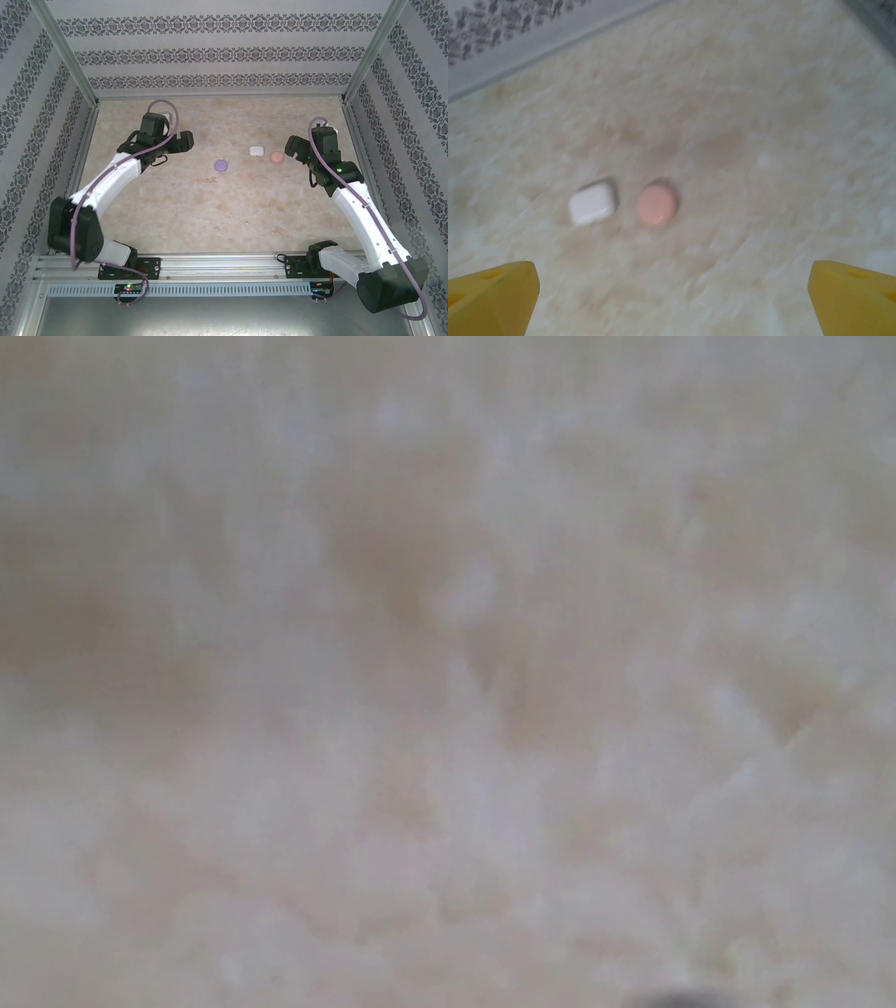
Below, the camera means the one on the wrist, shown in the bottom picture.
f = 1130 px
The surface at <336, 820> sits 28cm from the camera.
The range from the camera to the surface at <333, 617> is 30cm.
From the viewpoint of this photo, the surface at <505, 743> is 31cm away.
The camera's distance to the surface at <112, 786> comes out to 26cm.
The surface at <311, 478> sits 32cm from the camera.
